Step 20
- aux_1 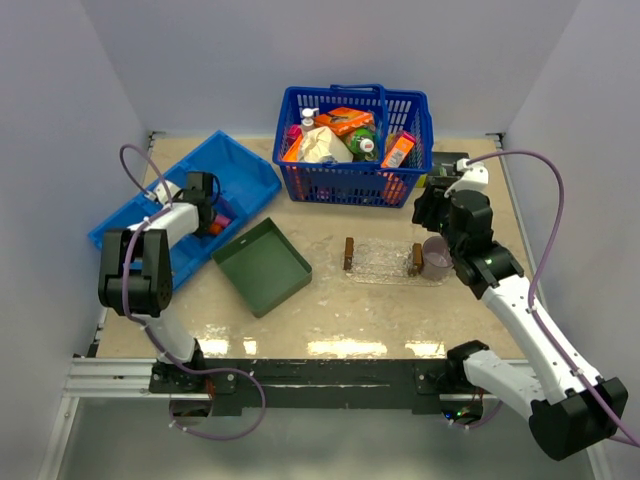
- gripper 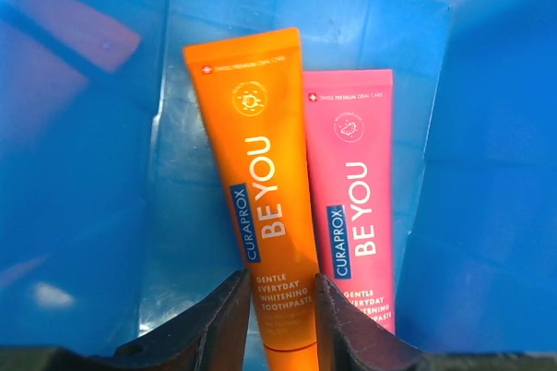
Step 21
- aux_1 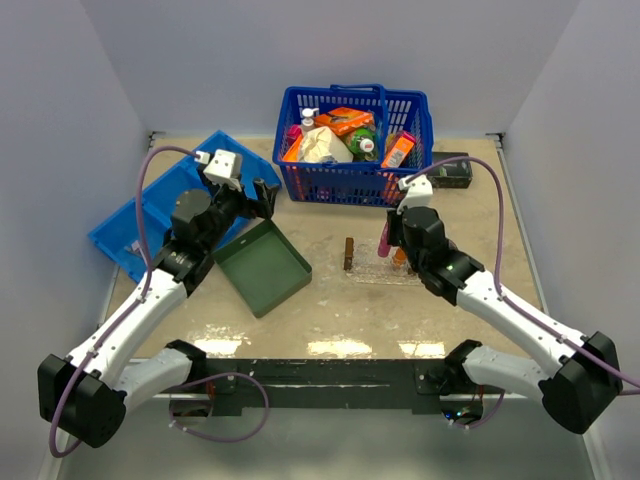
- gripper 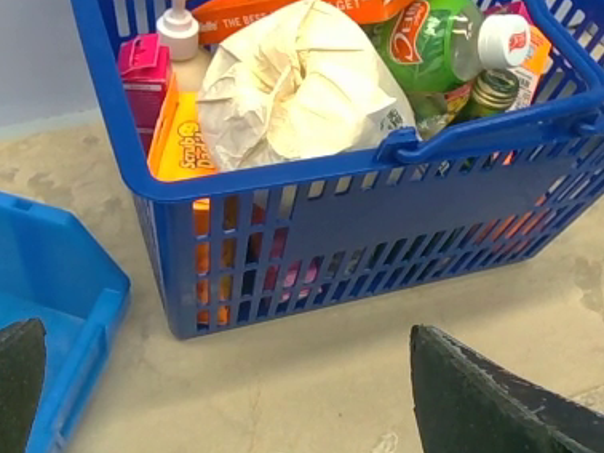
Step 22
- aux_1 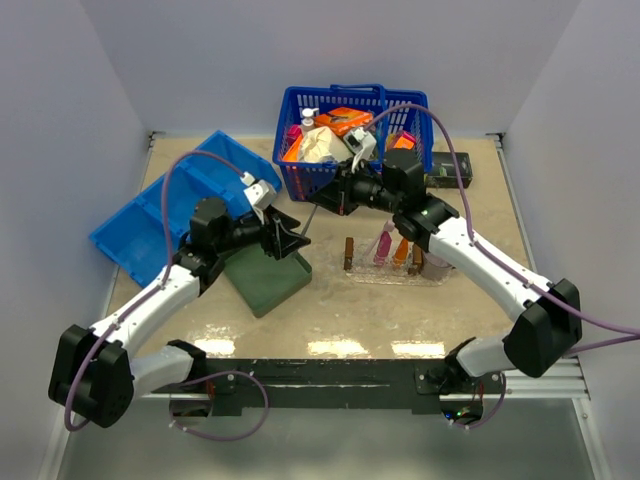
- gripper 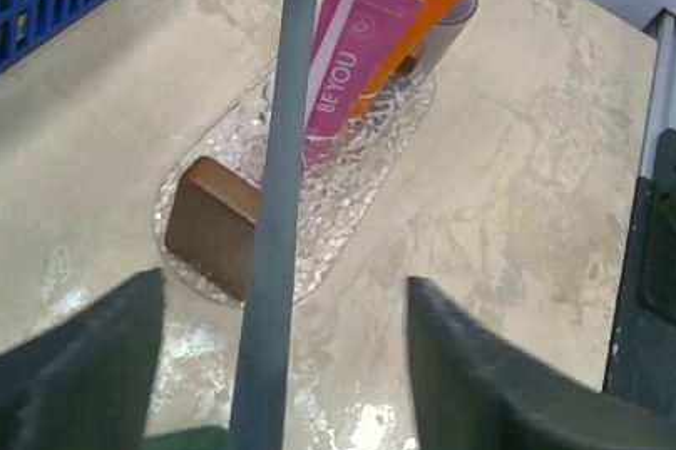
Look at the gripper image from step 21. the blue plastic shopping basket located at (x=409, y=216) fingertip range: 27.5 cm
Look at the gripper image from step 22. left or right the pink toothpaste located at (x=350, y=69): right
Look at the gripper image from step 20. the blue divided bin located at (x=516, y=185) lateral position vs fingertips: right 8.4 cm
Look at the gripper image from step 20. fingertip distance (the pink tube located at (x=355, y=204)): 4.6 cm
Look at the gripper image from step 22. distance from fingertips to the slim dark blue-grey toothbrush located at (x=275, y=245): 3.0 cm
